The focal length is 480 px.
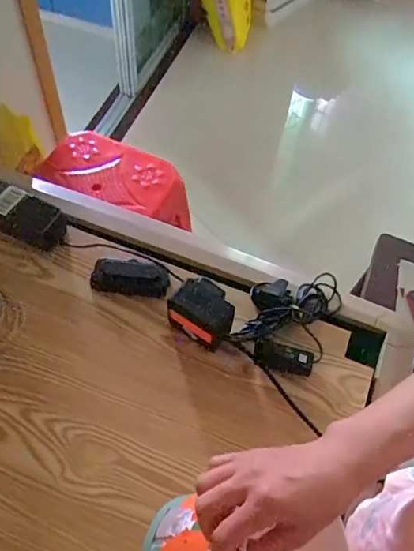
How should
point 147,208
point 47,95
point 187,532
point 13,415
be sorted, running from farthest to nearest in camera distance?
point 47,95 → point 147,208 → point 13,415 → point 187,532

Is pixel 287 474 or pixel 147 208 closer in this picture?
pixel 287 474

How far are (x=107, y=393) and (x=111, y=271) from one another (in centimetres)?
17.7

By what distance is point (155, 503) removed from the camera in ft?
1.746

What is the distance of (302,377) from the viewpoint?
0.624 metres

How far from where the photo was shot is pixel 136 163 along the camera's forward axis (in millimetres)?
1061

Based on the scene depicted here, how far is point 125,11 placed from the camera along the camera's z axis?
2.083m

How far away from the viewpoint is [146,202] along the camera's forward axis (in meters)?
1.078

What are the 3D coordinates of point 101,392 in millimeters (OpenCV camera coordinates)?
(-135, 151, 604)

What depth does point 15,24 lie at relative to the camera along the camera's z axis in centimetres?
128.1

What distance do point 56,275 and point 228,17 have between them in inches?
91.44

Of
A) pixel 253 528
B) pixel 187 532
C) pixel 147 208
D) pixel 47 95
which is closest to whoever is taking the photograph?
pixel 253 528

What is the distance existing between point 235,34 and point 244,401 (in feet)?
8.329

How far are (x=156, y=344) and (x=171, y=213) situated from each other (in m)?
0.518

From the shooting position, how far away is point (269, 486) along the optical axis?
0.325 m

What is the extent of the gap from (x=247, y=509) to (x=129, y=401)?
0.310 meters

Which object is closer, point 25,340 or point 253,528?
point 253,528

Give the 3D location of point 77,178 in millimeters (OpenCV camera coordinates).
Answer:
(-278, -208, 1048)

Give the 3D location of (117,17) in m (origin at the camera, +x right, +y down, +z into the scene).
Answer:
(-0.377, -1.077, 2.103)

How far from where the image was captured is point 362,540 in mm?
437

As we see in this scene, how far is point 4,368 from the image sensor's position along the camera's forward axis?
61.4 cm

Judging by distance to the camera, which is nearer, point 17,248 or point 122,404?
point 122,404

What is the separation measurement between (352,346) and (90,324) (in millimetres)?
366
